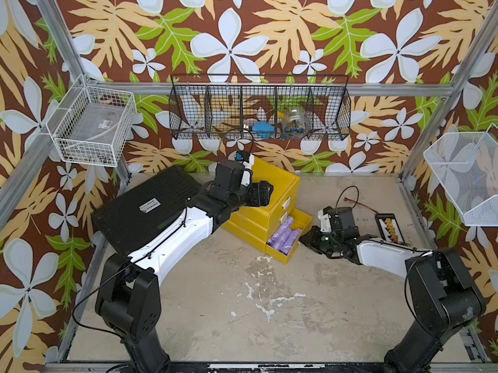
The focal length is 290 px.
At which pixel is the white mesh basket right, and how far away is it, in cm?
(491, 182), 81.9 cm
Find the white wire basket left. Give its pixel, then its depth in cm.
(91, 126), 87.1 cm
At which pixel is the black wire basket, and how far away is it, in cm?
(243, 106), 99.1 cm
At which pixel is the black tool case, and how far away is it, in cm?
(133, 214), 100.7 cm
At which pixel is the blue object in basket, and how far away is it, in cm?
(264, 130), 95.7 cm
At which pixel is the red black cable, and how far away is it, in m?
(346, 199), 1.149 m
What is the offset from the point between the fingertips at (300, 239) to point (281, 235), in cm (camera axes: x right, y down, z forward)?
-6.3, -1.2, 0.9
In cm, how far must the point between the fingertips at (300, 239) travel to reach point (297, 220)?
8.6
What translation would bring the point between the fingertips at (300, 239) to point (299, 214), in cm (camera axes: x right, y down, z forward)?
0.5, -8.1, 6.0
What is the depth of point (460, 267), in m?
0.511
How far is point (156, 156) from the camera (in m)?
1.198
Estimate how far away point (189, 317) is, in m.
0.873
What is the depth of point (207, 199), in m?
0.657
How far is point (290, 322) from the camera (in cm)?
85.8
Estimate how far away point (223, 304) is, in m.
0.899
